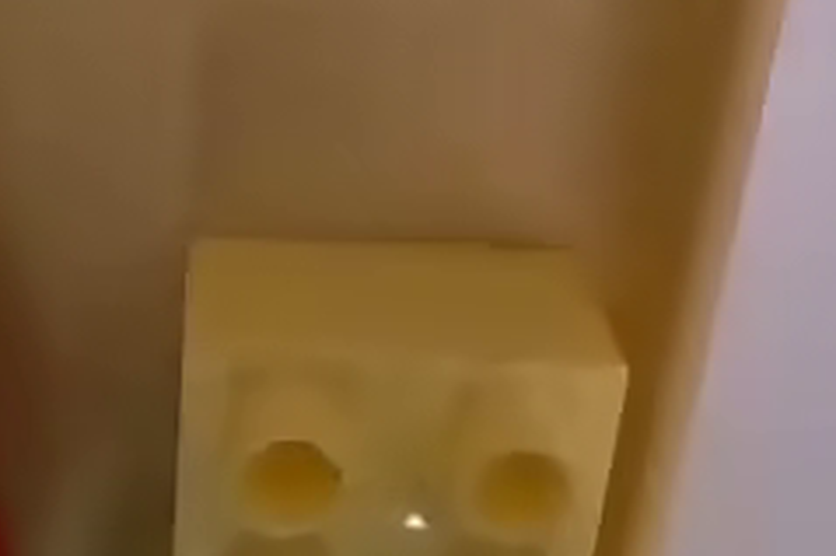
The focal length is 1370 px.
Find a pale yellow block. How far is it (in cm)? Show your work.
Position in the image: (400, 410)
Opposite edges: (180, 483), (599, 503)
Apparent size = sqrt((599 - 180)**2 + (503 - 483)**2) = 419 px
Real size ~ 3.2 cm
Depth = focal length * real size / apparent size = 1370 * 3.2 / 419 = 10.5 cm
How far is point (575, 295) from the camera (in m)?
0.110
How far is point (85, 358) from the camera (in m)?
0.120
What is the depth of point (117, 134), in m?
0.112
